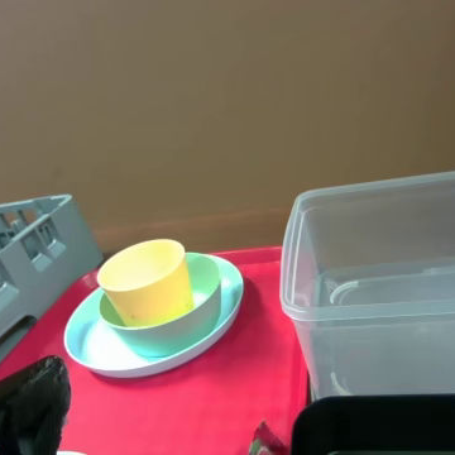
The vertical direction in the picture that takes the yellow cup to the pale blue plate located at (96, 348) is down.
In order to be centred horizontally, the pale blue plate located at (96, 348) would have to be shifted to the right.
